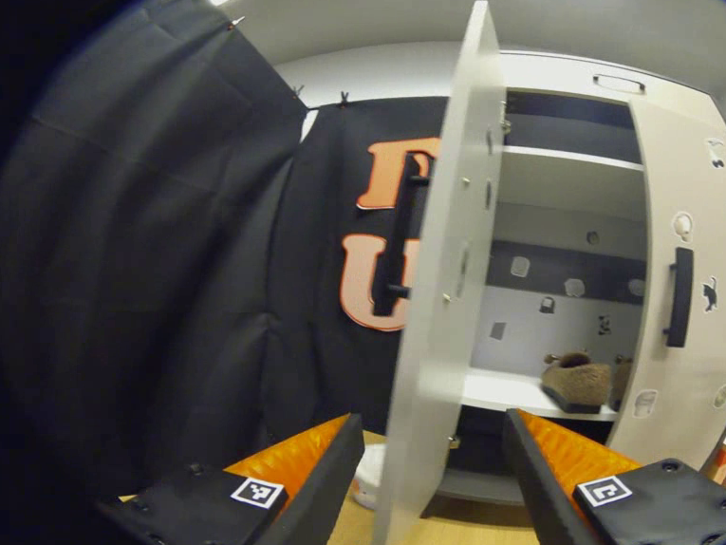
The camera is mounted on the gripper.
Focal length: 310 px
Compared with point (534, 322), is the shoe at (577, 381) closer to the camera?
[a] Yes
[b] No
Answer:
a
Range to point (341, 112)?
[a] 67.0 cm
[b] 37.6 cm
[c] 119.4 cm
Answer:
c
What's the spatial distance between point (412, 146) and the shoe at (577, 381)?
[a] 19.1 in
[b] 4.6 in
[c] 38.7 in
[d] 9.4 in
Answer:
c
